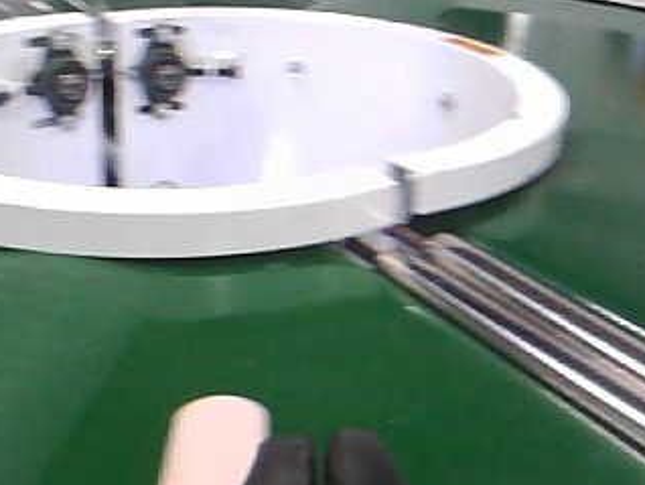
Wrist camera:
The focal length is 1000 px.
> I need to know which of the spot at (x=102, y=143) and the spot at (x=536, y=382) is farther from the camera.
The spot at (x=102, y=143) is the more distant one.
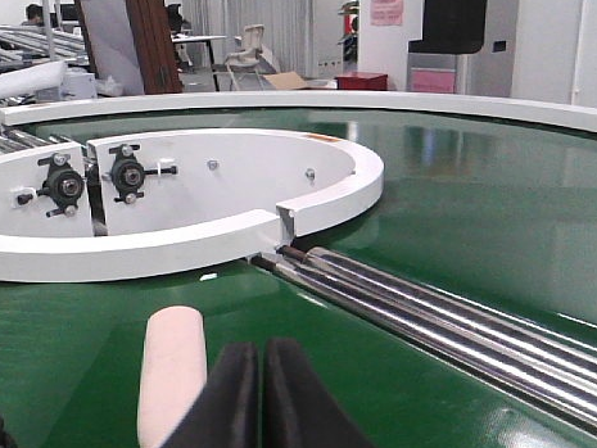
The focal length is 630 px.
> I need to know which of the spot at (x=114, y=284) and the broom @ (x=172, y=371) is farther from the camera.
The spot at (x=114, y=284) is the more distant one.
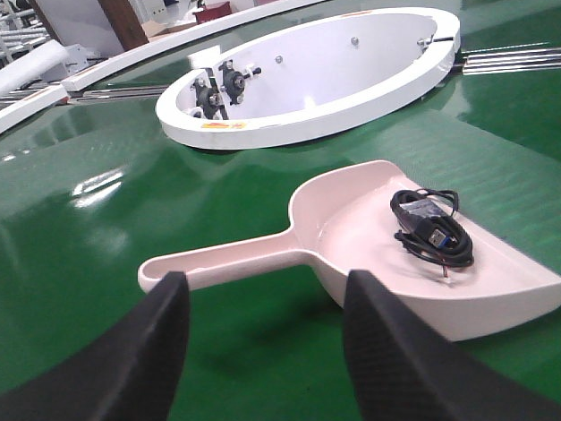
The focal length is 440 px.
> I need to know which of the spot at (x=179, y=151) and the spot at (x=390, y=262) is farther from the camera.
The spot at (x=179, y=151) is the more distant one.
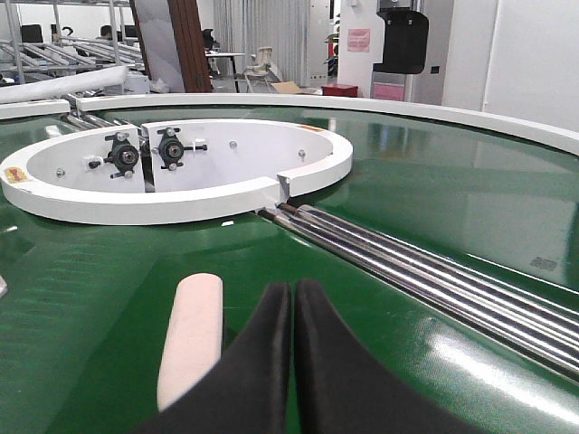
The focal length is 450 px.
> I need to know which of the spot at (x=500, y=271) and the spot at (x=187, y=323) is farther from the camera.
The spot at (x=500, y=271) is the more distant one.
